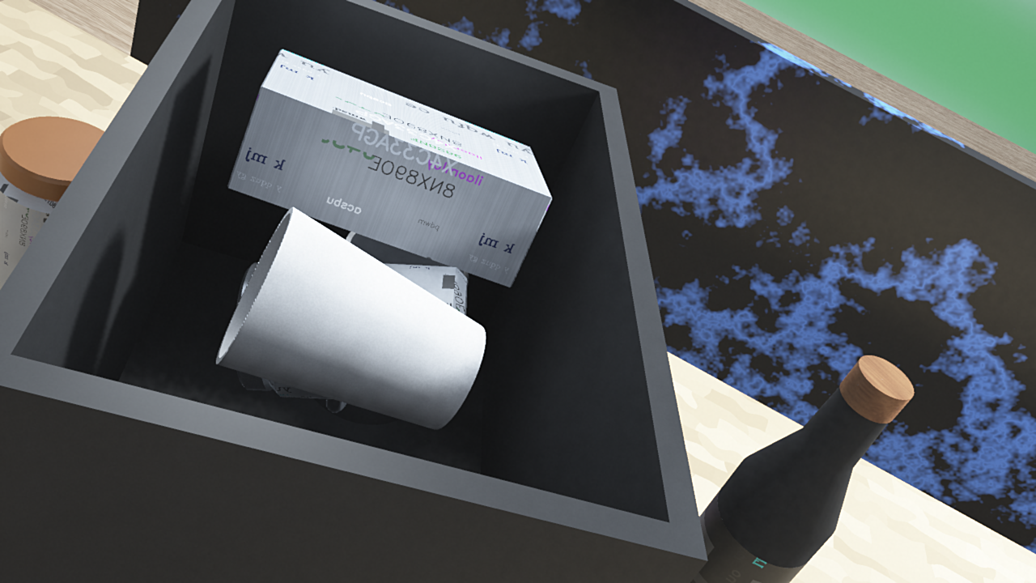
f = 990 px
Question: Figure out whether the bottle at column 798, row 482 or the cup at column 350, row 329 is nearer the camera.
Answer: cup

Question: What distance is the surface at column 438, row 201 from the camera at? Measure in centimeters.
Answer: 52.2

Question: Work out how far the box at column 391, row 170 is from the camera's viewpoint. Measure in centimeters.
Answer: 51.2

